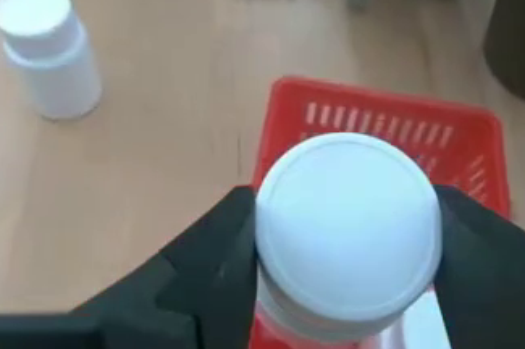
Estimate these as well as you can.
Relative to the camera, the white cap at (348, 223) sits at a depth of 9.4cm.
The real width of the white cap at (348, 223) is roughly 3.3cm.
